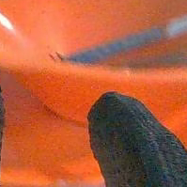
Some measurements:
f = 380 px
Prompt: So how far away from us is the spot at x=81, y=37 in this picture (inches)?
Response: 11.7 in

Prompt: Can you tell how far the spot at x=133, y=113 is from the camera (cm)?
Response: 8.7 cm

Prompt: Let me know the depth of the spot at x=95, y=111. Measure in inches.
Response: 4.0 in

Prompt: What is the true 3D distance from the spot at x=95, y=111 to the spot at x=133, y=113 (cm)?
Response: 1.6 cm

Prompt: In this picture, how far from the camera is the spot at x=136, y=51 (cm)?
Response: 25.8 cm

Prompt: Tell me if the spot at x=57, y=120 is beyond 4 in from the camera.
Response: Yes

